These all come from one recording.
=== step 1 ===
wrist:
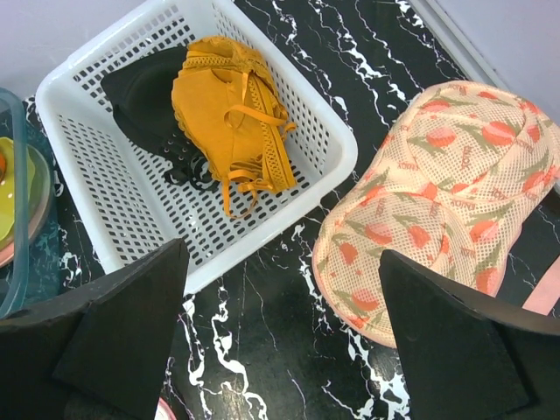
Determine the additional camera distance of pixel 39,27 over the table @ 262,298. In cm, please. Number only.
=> 10.5
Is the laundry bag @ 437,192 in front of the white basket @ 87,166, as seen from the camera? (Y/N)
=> Y
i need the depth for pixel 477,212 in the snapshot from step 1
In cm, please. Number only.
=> 32.9
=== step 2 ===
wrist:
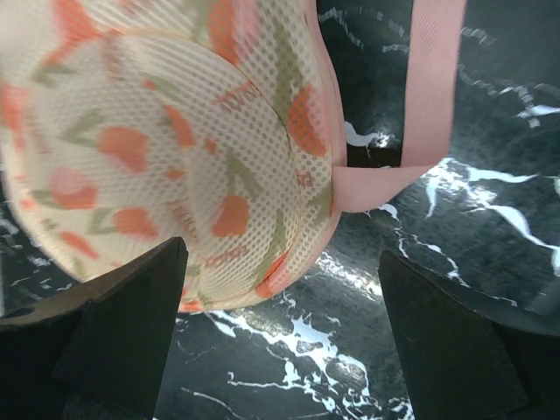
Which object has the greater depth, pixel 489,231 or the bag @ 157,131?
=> pixel 489,231
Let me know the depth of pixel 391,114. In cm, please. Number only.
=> 16.4
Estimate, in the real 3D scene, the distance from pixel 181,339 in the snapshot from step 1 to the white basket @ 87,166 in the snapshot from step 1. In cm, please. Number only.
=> 23.0
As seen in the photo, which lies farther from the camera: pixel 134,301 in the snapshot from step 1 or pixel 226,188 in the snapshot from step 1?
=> pixel 226,188 in the snapshot from step 1
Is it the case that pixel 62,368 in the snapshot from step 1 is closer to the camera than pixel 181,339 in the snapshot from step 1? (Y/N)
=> Y
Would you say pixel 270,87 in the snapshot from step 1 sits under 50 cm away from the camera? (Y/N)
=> Y
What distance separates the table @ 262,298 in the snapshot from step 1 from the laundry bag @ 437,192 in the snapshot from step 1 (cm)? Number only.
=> 21.8
